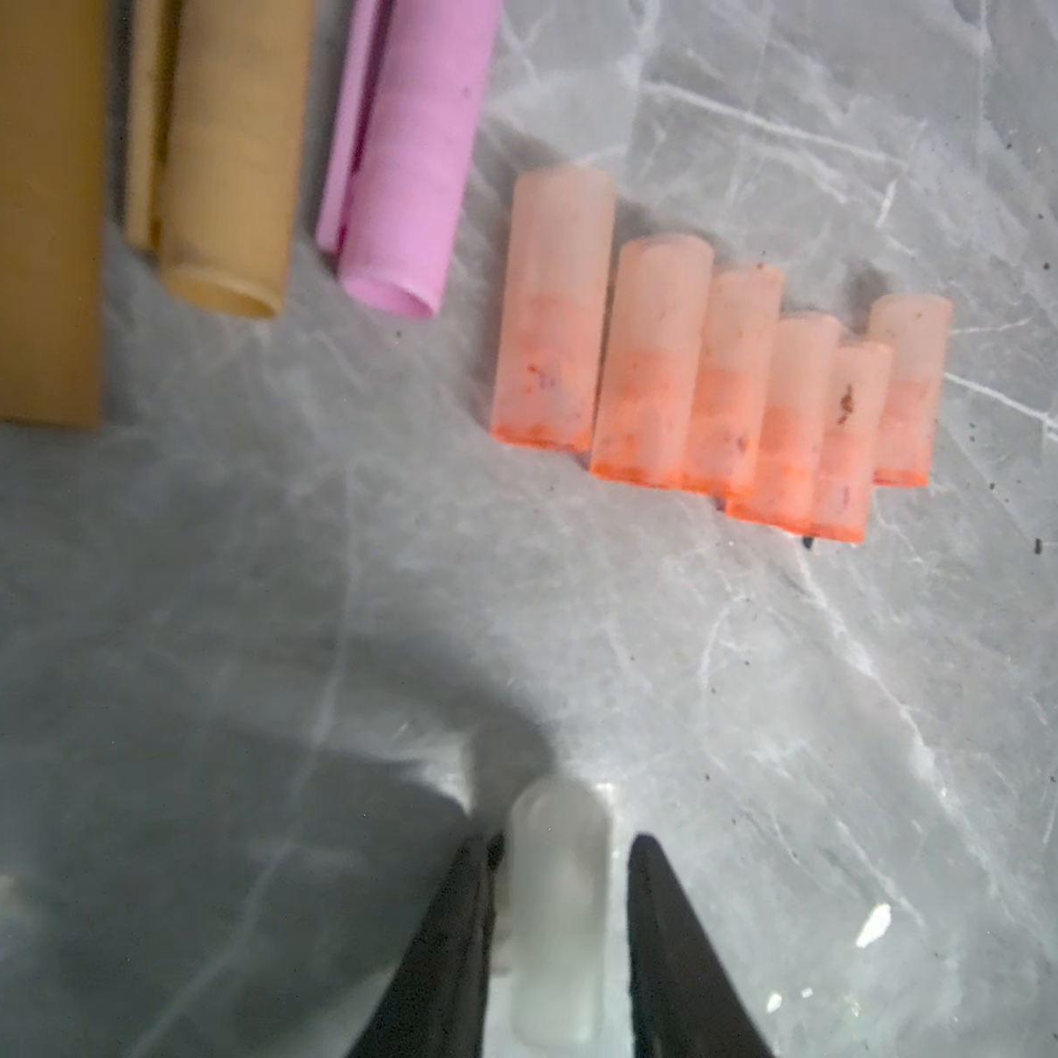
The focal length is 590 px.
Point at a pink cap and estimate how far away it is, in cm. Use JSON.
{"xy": [406, 157], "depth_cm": 7.4}
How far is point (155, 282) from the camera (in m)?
0.071
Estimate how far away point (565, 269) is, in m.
0.085
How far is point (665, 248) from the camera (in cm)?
9.1
